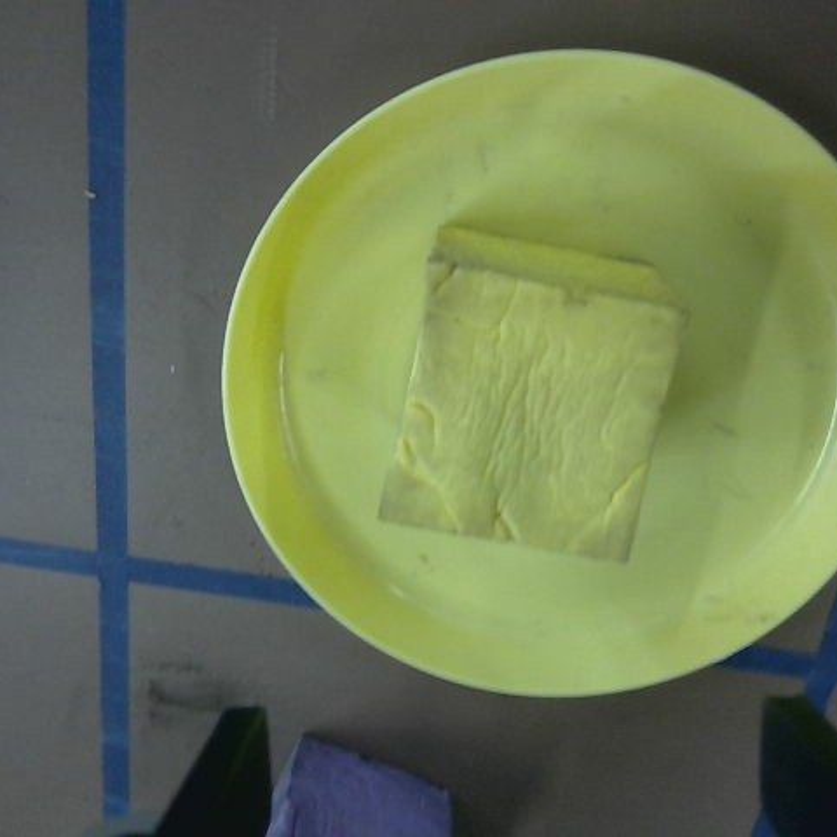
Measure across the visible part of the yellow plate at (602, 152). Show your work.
True span ≈ 18.3 cm
Opposite edges: (568, 51), (568, 694)
Span in pixels = 694 - 51 = 643 px
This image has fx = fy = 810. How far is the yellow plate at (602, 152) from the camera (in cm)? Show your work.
Depth = focal length * true span / span in pixels = 810 * 18.3 / 643 = 23.1 cm
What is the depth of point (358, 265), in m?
0.224
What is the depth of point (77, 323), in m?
0.237
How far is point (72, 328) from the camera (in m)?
0.238
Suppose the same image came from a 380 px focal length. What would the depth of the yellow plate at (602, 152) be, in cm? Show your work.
Depth = focal length * true span / span in pixels = 380 * 18.3 / 643 = 10.8 cm
